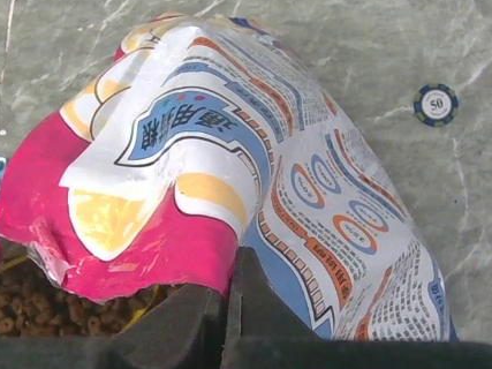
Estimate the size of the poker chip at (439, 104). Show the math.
Real size: about 4.1 cm
Edges: (414, 104), (459, 104)
Size in the image = 459 - 414 = 45 px
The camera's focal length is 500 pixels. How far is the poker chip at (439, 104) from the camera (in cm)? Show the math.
Distance = focal length * real size / size in the image = 500 * 4.1 / 45 = 45.6 cm
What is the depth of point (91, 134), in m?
0.194
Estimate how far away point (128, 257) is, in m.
0.148
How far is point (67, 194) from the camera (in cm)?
17.3
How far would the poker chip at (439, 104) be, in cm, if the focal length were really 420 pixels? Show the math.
Distance = focal length * real size / size in the image = 420 * 4.1 / 45 = 38.3 cm
